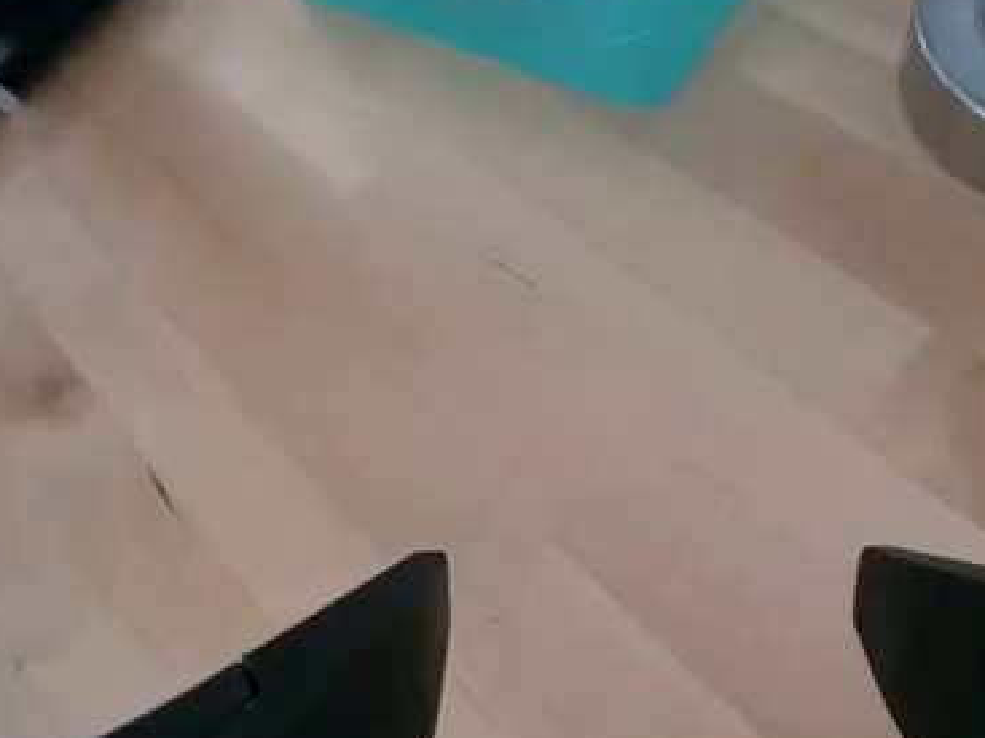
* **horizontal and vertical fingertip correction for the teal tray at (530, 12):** Left: 31 millimetres; up: 93 millimetres.
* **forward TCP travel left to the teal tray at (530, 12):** 274 millimetres.
